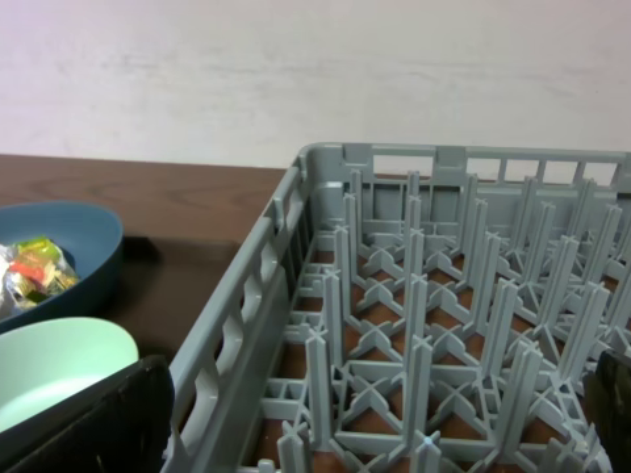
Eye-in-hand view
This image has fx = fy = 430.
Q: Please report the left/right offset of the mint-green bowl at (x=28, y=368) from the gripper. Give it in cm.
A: left 22.2 cm
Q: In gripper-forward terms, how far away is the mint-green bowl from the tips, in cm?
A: ~13.7 cm
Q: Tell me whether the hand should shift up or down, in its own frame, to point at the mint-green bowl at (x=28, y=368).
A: down
